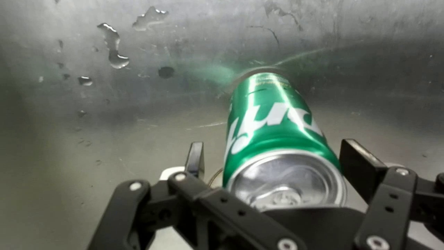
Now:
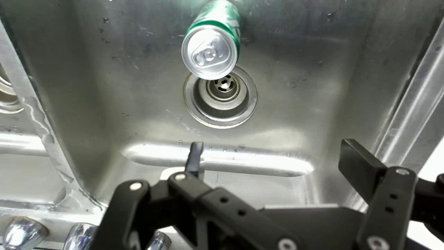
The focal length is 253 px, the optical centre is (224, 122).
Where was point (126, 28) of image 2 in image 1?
[114, 122]
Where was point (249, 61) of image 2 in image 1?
hidden
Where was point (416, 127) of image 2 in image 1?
out of view
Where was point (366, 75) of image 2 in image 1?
out of view
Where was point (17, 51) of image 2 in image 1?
out of view
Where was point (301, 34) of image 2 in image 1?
[396, 113]
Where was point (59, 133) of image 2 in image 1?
out of view
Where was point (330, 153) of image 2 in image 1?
out of view
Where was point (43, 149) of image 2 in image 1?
out of view
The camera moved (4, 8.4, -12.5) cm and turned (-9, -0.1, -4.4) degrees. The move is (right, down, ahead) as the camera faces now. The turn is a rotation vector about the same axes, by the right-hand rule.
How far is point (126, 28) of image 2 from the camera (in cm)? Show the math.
Match in image 1: (114, 122)
Lens distortion: small
Without the rotation = (114, 122) rotated by (9, 0.1, 4.4) degrees = (115, 73)
Disparity in y = 73 - 28 = 45 px
Pixels from centre = 73 - 122 = -49 px
Depth = (focal length * move down - pixels from centre * move ahead) / disparity = (253 * 8.4 - (-49) * (-12.5)) / 45 = (2125.2 - 612.5) / 45 = 1512.7 / 45 = 33.6 cm
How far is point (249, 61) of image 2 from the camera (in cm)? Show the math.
Match in image 1: hidden, so can't triangulate
Estimated depth ~ 35.5 cm
